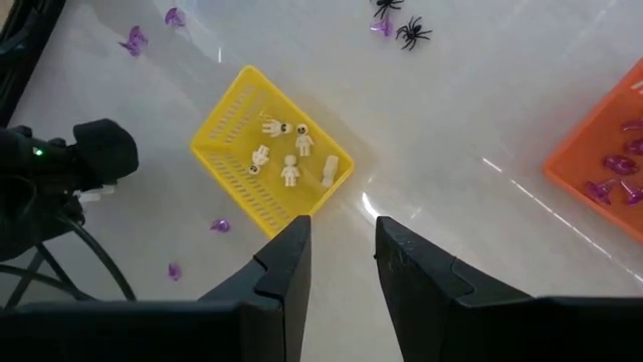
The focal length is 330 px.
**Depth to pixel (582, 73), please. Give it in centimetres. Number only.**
28.0

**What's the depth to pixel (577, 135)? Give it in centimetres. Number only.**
27.5

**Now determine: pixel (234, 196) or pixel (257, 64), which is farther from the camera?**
pixel (257, 64)

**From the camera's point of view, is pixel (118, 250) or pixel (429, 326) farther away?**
pixel (118, 250)

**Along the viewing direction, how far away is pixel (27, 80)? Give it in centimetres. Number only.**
52.5

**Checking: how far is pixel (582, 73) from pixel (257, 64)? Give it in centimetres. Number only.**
32.2

